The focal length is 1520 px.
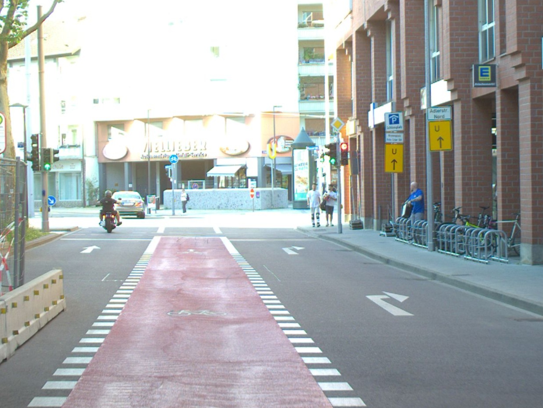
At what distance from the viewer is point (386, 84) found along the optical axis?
57708mm

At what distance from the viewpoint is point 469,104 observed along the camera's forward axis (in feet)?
122

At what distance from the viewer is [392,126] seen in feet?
177

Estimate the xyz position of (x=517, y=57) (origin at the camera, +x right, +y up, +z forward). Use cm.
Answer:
(537, 316, 3319)

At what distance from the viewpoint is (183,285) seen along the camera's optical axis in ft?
81.9

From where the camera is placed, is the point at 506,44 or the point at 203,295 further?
the point at 506,44

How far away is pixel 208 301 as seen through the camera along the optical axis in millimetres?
21699

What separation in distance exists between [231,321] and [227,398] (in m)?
6.89

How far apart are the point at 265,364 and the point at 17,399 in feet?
10.2

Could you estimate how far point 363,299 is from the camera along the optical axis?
73.1 feet

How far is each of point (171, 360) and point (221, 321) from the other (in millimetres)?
4228

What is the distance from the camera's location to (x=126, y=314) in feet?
63.2

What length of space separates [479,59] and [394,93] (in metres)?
17.1

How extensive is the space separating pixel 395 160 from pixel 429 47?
395 inches

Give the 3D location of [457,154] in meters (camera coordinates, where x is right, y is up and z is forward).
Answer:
(5.04, 1.33, 41.14)

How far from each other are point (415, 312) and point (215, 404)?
29.2ft

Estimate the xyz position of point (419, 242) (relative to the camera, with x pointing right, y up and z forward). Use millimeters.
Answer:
(3903, -999, 39888)

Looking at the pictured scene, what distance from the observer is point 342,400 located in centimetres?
1151

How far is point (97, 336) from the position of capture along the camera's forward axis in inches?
656

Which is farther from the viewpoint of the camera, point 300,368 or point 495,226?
point 495,226

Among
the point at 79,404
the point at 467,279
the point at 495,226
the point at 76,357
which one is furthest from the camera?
the point at 495,226

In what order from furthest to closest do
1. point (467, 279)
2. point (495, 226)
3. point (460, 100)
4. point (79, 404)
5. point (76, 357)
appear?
point (460, 100)
point (495, 226)
point (467, 279)
point (76, 357)
point (79, 404)

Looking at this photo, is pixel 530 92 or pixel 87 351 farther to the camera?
pixel 530 92
